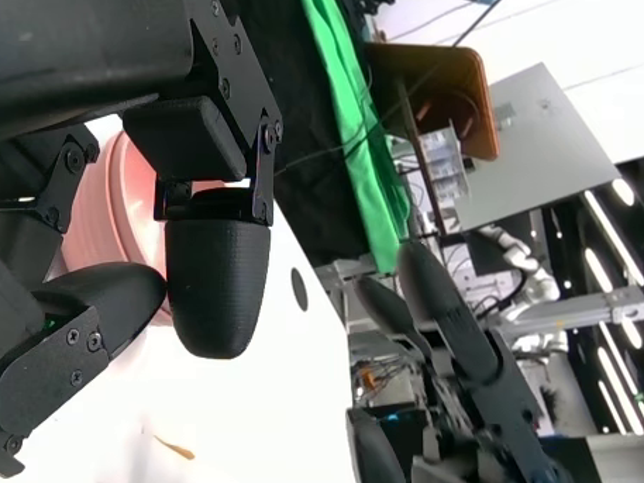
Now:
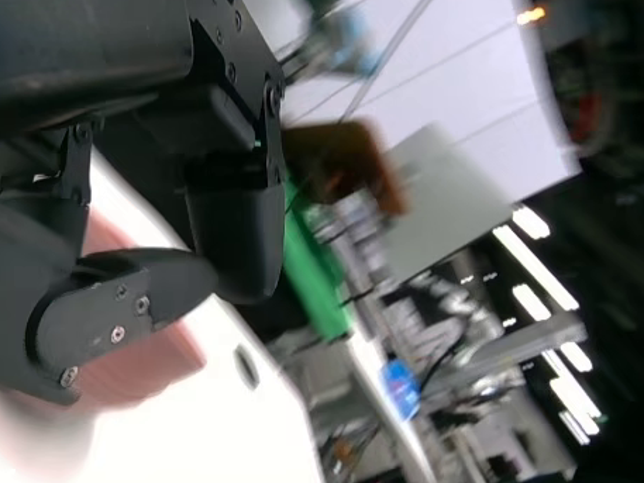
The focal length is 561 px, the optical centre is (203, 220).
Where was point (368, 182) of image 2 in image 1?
[455, 122]
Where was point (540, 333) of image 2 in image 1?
[602, 303]
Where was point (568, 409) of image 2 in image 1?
[609, 380]
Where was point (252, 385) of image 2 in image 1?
[304, 305]
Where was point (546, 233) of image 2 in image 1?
[632, 202]
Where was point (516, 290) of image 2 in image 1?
[589, 255]
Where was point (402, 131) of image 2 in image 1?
[504, 68]
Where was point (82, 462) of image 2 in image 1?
[137, 359]
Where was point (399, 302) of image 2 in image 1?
[457, 245]
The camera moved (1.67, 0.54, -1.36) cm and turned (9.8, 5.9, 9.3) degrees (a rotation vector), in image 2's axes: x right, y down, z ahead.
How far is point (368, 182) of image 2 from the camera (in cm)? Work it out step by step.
Match in image 1: (455, 122)
Lens distortion: small
Without the rotation = (455, 122) rotated by (-9.8, -5.9, -9.3) degrees = (374, 188)
Disparity in x = 374 − 368 = 6 px, too small to triangulate
Depth by eye ≈ 121.6 cm
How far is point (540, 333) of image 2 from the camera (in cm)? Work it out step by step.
Match in image 1: (602, 303)
Lens distortion: small
Without the rotation = (602, 303) rotated by (-9.8, -5.9, -9.3) degrees = (546, 335)
Disparity in x = 546 − 540 = 6 px, too small to triangulate
Depth by eye ≈ 276.8 cm
